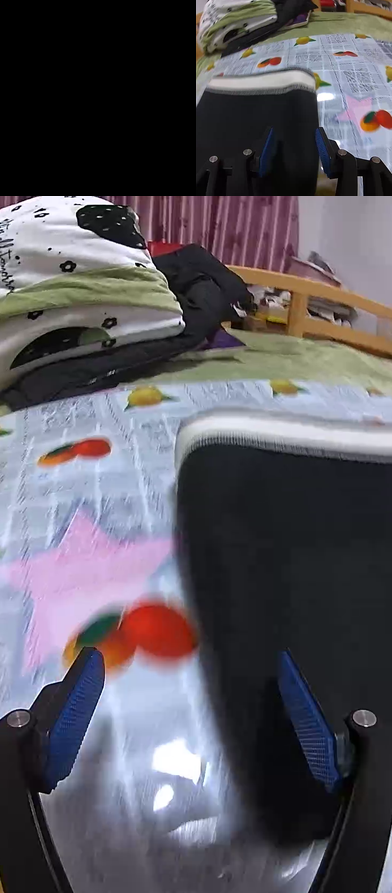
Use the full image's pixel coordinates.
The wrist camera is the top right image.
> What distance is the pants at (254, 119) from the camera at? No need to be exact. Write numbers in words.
Seven inches.
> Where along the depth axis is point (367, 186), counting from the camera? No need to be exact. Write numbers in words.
Two inches.
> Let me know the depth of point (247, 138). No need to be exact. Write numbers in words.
Six inches.
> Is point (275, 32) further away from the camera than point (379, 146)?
Yes.
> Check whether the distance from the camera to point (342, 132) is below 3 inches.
No.
